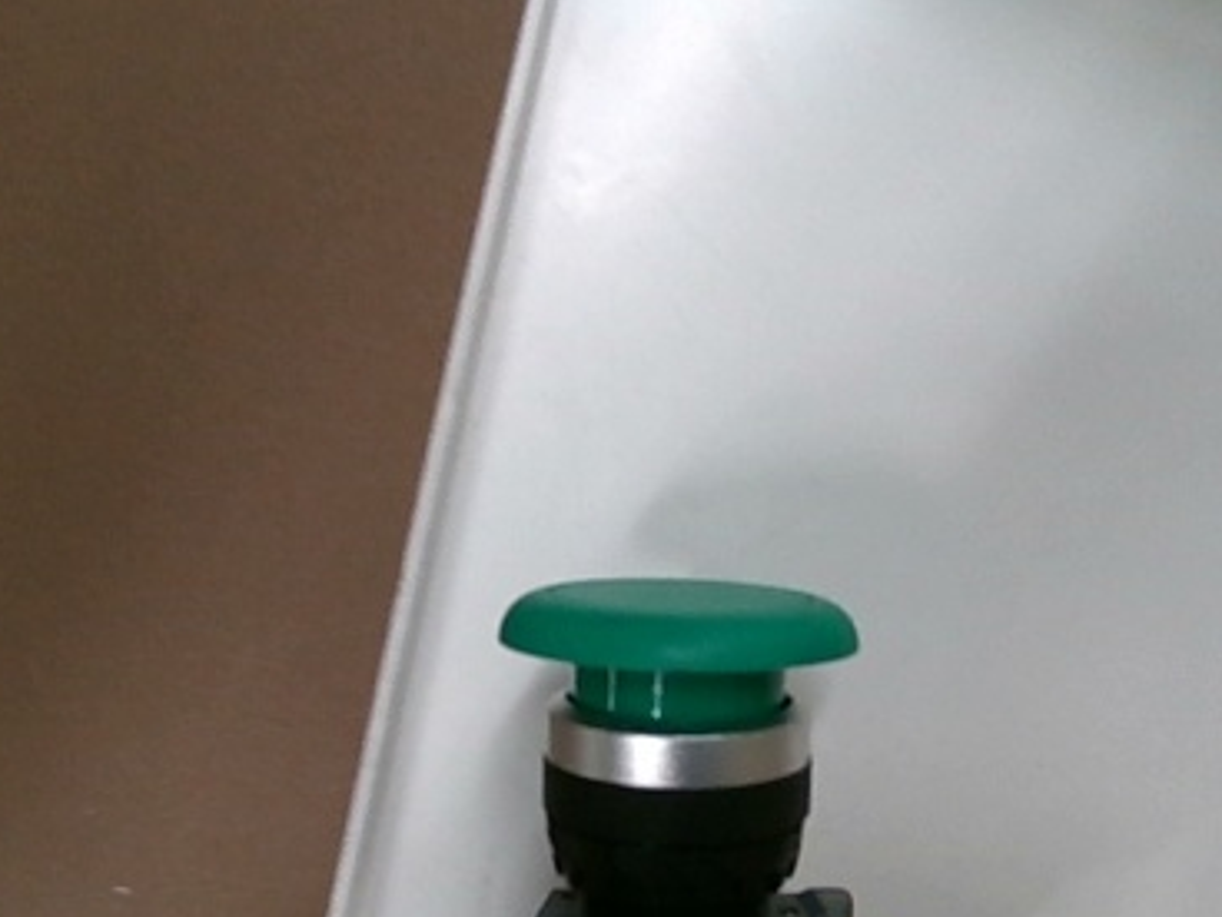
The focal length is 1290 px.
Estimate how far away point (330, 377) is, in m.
0.250
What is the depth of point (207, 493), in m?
0.250
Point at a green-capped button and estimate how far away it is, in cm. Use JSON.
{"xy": [669, 652], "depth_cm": 12.9}
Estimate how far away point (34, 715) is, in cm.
25.2
